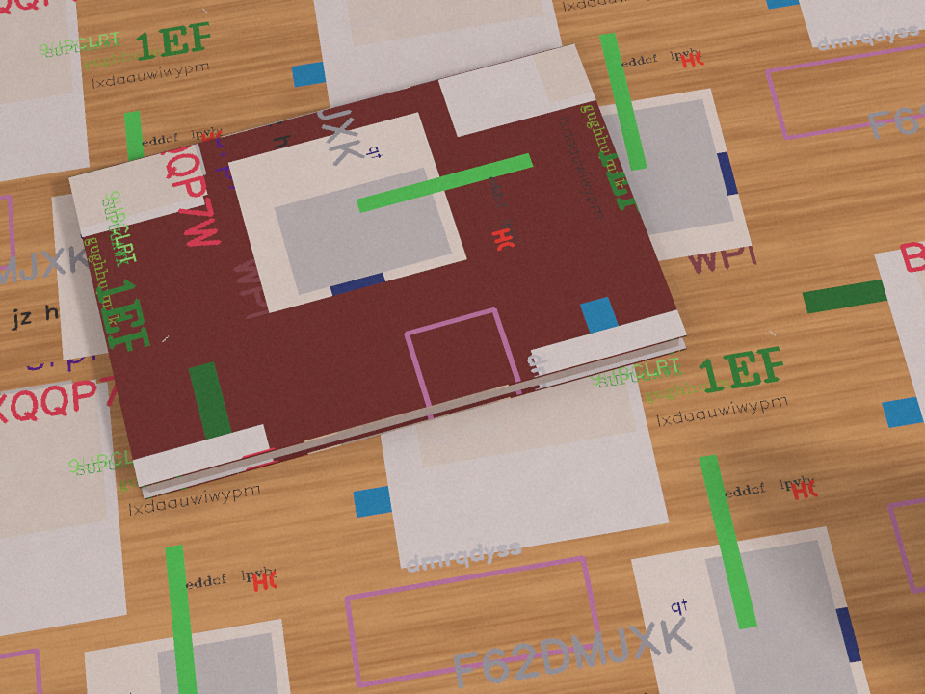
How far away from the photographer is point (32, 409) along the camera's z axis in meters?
0.694

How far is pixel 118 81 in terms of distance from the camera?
2.483 feet

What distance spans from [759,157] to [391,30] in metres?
0.137

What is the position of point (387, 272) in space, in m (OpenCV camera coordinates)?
(-0.024, -0.024, 0.700)

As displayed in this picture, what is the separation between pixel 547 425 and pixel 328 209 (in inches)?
4.13

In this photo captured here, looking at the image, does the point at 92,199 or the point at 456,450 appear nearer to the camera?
the point at 456,450

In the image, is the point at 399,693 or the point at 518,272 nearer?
the point at 399,693

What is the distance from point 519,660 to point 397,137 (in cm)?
18.7

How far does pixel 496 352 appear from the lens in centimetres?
68.3

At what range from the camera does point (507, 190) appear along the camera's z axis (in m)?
0.713

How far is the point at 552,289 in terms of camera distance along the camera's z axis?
69.3cm

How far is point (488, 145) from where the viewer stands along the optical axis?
2.369 ft

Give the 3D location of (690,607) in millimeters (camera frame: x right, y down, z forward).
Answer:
(68, 77, 646)

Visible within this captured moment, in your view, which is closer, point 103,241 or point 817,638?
point 817,638

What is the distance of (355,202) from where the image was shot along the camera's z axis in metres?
0.714

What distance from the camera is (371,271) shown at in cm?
70.1

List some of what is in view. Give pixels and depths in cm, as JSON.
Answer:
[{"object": "book", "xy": [368, 269], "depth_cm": 70.1}]

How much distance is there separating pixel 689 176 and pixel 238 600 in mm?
206
